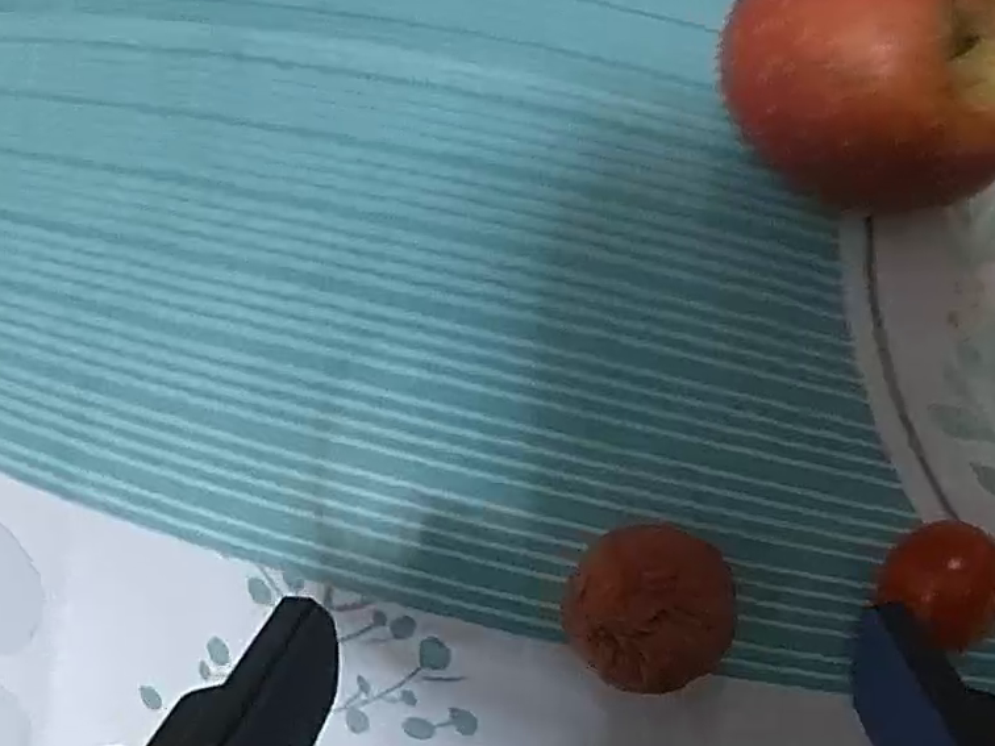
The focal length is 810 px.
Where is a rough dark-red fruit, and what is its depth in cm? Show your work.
Location: (650, 607)
Endpoints: (561, 608), (736, 608)
Span in the image = 736 - 561 = 175 px
True span ≈ 3.2 cm
Depth = focal length × true span / span in the image = 810 × 3.2 / 175 = 14.8 cm
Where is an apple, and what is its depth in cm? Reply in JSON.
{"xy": [875, 58], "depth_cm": 12.4}
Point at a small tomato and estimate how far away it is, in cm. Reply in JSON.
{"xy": [941, 583], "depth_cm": 14.5}
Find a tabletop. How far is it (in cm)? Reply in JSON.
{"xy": [61, 694], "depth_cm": 14.8}
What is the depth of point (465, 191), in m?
0.171
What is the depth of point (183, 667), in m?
0.152
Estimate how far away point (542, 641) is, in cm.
15.9
